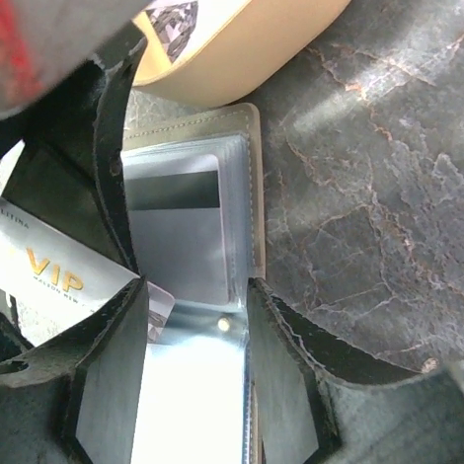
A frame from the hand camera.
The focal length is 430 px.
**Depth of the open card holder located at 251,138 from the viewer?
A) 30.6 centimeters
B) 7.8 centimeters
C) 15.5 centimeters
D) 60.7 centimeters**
C

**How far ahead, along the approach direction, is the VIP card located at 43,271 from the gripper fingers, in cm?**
1.7 centimeters

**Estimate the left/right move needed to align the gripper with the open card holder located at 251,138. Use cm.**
2.0 centimeters right

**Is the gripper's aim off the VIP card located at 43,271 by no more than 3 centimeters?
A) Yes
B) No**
B

